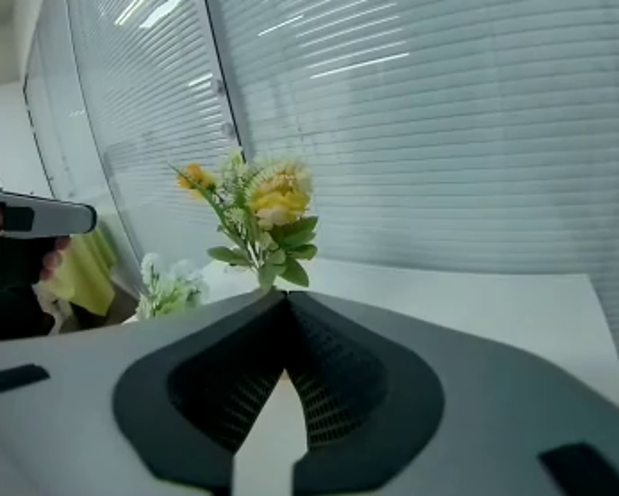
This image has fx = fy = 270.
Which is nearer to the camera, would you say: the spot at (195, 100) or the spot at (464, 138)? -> the spot at (464, 138)
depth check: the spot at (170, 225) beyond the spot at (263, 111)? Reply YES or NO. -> YES
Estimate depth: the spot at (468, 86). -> approx. 12.9 in
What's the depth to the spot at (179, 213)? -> approx. 36.5 in
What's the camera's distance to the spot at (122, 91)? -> approx. 30.2 in
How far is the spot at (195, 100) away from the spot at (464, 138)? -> approx. 25.6 in
